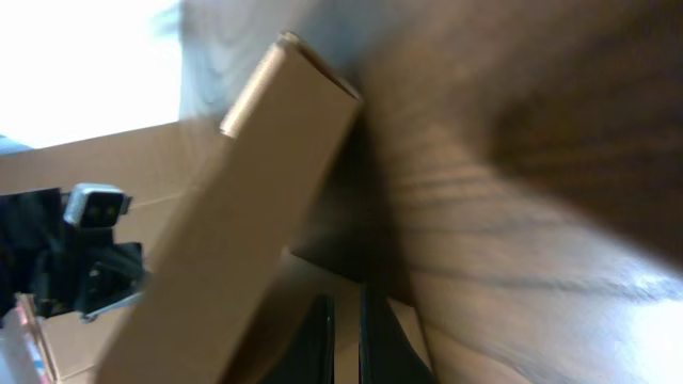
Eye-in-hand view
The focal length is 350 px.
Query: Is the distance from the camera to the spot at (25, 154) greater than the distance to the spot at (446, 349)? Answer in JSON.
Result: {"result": true}
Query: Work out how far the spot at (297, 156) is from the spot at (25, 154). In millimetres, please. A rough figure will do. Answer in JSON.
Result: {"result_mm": 1097}
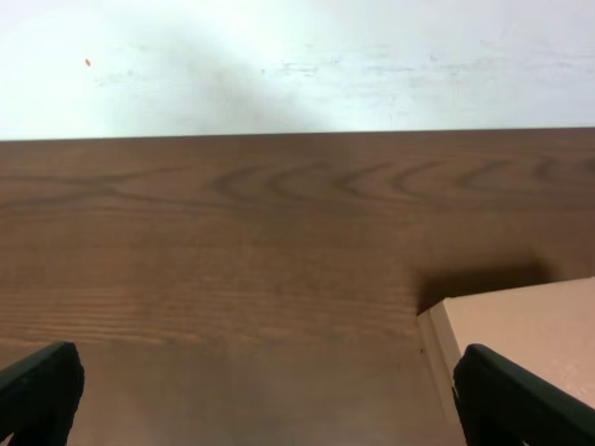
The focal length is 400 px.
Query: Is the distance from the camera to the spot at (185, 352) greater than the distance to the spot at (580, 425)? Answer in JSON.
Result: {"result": true}
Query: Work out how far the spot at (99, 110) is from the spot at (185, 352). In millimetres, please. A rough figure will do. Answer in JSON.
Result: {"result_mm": 412}
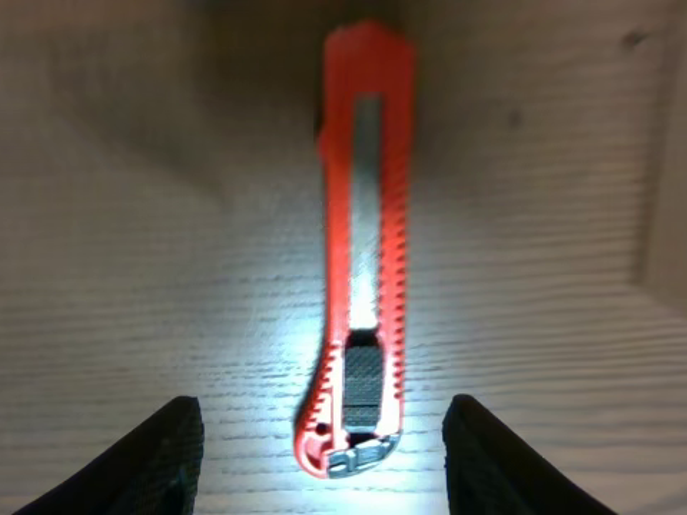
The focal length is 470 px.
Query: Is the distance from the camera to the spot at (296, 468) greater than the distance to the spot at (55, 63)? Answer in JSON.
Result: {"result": true}
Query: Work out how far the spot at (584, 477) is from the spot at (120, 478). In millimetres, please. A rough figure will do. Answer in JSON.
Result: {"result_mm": 184}
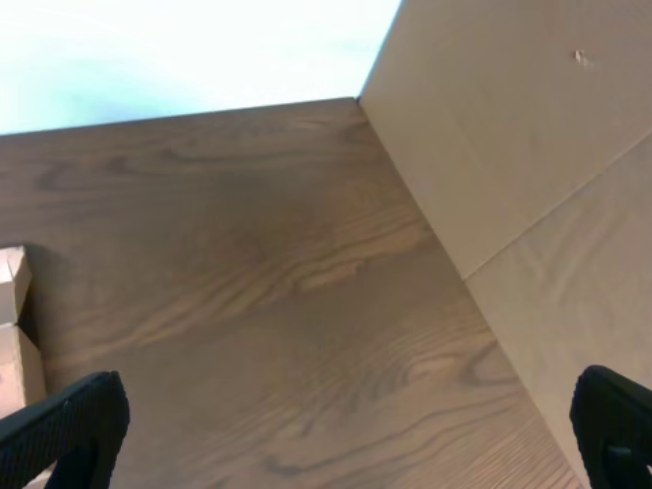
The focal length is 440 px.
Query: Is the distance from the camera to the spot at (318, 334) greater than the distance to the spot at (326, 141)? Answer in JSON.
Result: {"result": false}
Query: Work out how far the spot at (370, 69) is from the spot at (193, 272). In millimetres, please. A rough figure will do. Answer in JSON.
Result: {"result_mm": 501}
